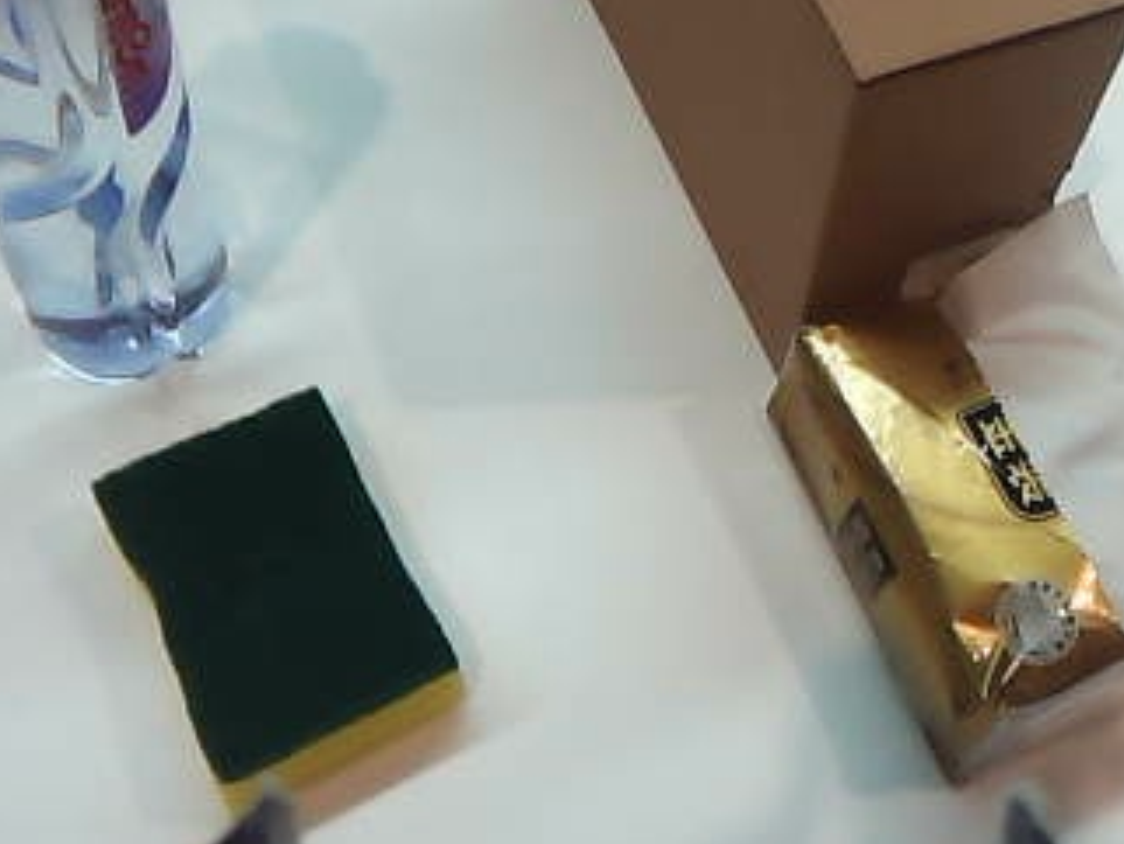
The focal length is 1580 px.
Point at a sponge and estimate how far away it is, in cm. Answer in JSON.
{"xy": [302, 639], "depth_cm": 44.9}
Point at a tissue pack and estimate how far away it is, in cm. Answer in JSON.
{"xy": [982, 586], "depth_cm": 45.6}
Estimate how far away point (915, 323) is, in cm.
50.1
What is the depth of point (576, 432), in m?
0.528
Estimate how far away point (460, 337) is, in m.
0.541
